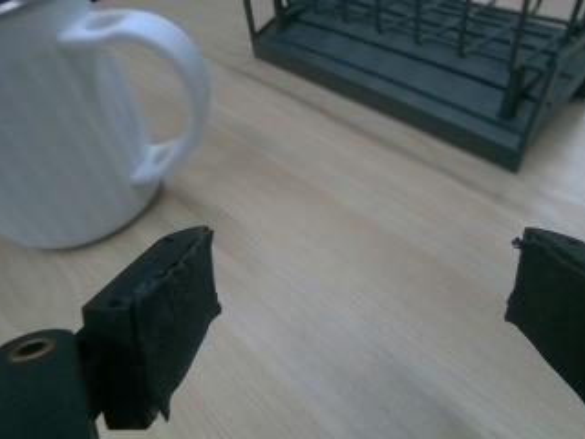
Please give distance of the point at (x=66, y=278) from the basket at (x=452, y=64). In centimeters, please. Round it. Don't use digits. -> Twenty-three centimetres
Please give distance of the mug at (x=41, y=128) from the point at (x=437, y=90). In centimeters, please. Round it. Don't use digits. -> Nineteen centimetres
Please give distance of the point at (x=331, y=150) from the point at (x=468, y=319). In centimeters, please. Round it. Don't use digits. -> Twelve centimetres
